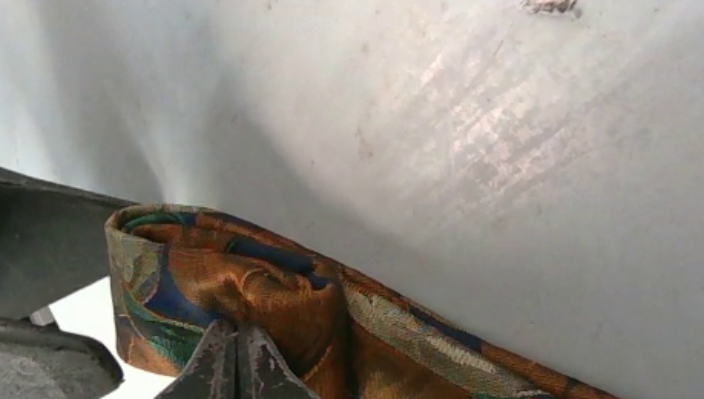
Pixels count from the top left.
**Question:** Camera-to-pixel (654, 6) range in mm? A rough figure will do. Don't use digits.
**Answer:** ninety-six millimetres

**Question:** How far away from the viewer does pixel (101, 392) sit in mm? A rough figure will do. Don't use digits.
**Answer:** one hundred thirty-four millimetres

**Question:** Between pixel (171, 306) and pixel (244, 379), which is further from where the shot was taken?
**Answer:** pixel (171, 306)

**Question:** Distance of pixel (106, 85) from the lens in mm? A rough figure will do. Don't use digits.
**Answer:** one hundred ninety-two millimetres

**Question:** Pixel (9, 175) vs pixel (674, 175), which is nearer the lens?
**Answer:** pixel (674, 175)

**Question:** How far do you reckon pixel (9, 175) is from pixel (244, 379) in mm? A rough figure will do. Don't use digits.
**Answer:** one hundred seventeen millimetres

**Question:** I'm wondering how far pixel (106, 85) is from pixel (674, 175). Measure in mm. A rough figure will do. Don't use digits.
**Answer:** one hundred fifty-three millimetres

